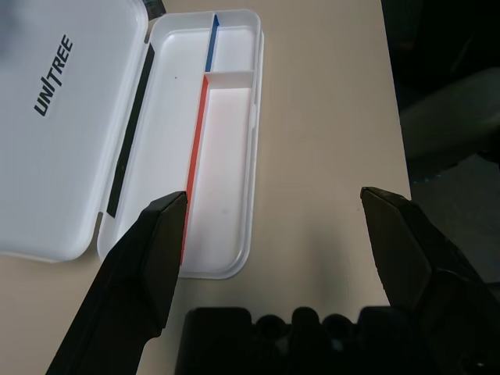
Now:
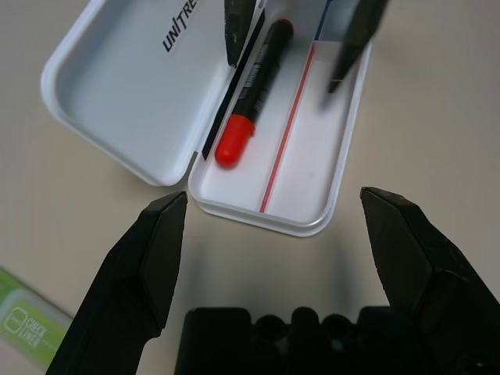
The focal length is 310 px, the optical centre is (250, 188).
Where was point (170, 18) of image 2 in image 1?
[39, 79]
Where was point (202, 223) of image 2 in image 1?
hidden
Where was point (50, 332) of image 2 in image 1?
out of view
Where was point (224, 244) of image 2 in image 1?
hidden
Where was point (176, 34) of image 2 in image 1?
[49, 94]
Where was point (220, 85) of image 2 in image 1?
[115, 138]
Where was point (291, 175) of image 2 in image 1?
[203, 216]
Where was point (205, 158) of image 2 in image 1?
[113, 216]
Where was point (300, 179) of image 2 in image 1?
[213, 218]
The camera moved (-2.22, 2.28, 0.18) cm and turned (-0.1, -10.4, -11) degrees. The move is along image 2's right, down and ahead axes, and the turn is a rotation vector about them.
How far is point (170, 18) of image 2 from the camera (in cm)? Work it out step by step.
Same point in image 1: (39, 79)
Lens distortion: small
Without the rotation = (39, 79) rotated by (0.1, 10.4, 11) degrees = (134, 59)
Shift in y = 59 - 18 = 41 px
Pixels from centre = 59 - 188 = -129 px
Depth = (focal length · move down - pixels from centre · move ahead) / shift = (310 · 2.28 - (-129) · 0.18) / 41 = (706.8 - (-23.22)) / 41 = 730.02 / 41 = 17.8 cm
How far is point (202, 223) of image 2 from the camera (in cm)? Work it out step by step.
Same point in image 1: hidden, so can't triangulate
Depth by eye ≈ 19.4 cm
